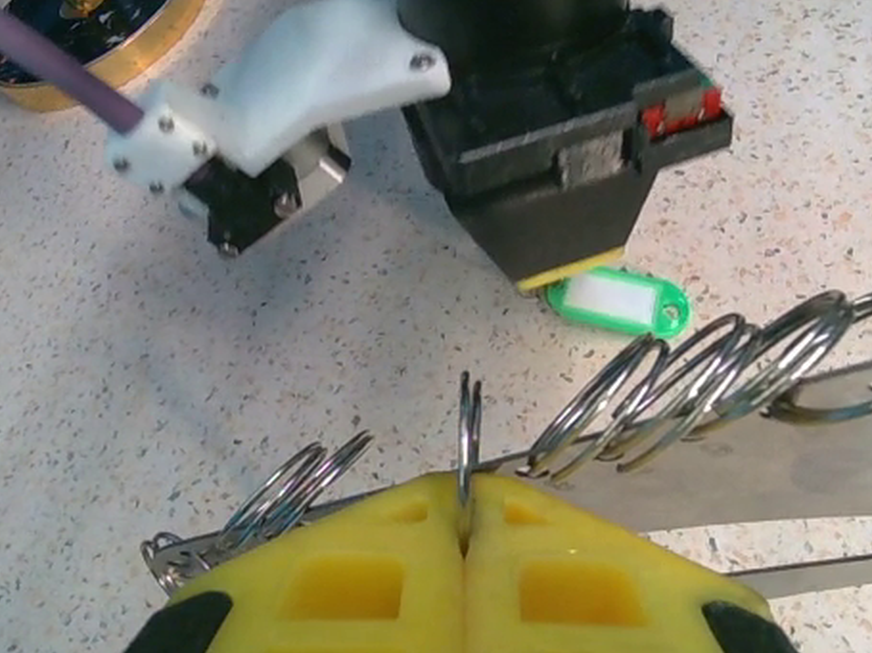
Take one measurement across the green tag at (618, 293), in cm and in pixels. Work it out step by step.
True size ≈ 2.3 cm
Opposite edges: (611, 332), (624, 269)
Apparent size = √((624 − 611)² + (332 − 269)²) = 64 px
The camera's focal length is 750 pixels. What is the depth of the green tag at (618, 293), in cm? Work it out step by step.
Depth = focal length × true size / apparent size = 750 × 2.3 / 64 = 27.0 cm
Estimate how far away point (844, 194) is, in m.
0.261
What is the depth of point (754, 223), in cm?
26.5
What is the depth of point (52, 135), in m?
0.435
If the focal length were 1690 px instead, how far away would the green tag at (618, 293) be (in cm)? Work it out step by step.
Depth = focal length × true size / apparent size = 1690 × 2.3 / 64 = 60.7 cm
